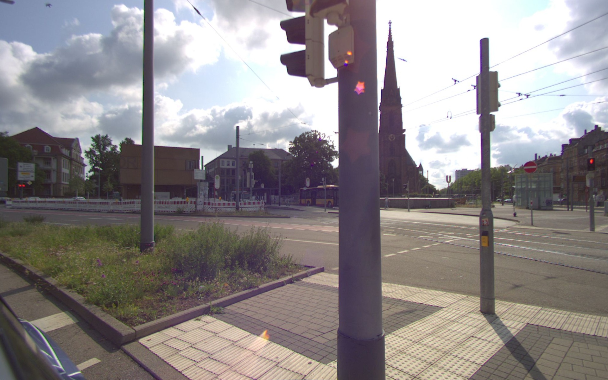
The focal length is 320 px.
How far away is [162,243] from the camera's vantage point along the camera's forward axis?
7807 mm

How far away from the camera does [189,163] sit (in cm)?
4006

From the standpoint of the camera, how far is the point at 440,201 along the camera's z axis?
42.2 metres

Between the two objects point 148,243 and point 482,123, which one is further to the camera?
point 148,243

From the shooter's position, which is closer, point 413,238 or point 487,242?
point 487,242

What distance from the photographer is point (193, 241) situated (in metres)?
7.80

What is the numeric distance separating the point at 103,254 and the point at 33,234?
6.23 metres

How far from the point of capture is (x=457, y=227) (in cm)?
1485

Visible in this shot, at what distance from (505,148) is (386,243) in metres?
8.56

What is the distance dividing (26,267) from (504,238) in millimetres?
13202

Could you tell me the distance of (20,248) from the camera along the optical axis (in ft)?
23.4

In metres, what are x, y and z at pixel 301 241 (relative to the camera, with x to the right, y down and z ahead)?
(0.08, 1.71, 10.63)

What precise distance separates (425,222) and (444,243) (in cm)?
854

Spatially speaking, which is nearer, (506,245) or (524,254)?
(524,254)

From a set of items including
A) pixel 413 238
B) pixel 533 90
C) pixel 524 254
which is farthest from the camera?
pixel 413 238

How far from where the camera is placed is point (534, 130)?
61.1 inches

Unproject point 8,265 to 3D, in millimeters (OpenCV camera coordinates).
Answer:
(-5632, 1436, 6114)

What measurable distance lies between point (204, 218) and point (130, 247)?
42.8 feet

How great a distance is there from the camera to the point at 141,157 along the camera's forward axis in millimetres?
37569

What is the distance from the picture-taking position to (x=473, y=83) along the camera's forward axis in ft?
5.44

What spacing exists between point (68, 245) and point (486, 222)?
61.9 feet

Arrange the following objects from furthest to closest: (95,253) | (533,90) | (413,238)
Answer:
(413,238)
(95,253)
(533,90)

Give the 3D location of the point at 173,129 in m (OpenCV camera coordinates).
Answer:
(-2.63, -1.21, 6.61)
